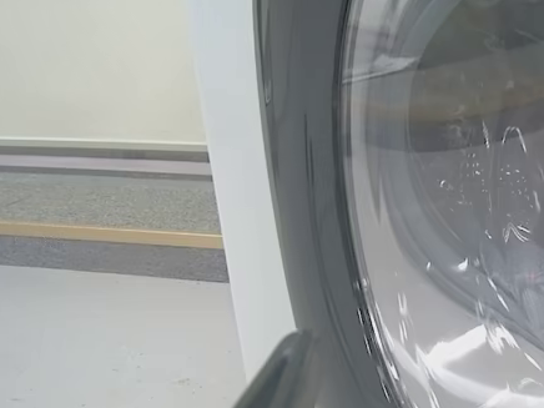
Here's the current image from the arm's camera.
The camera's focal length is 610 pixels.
Query: Estimate the camera's range to point (121, 18). Reply in plain English.
Result: The camera depth at point (121, 18) is 1.49 m.
Query: If I drew a straight line from point (79, 64) to point (152, 166), how long would it be? Reply in plain English.
Result: The distance separating point (79, 64) and point (152, 166) is roughly 0.26 m.
Query: Point (15, 232) from point (121, 18), distance? Reply in plain English.
Result: Going straight from point (15, 232) to point (121, 18) covers 0.54 m.
Query: What's the depth to point (84, 124)? Reply in plain English.
Result: Relative to the camera, point (84, 124) sits at a depth of 1.64 m.
Query: Between point (105, 228) and point (122, 265), what's the distance? Reply in plain English.
Result: Between point (105, 228) and point (122, 265), the distance is 0.09 m.
Query: Can you tell how far point (79, 64) is from the camera? Reply in plain English.
Result: From where the picture was taken, point (79, 64) is about 1.57 m away.
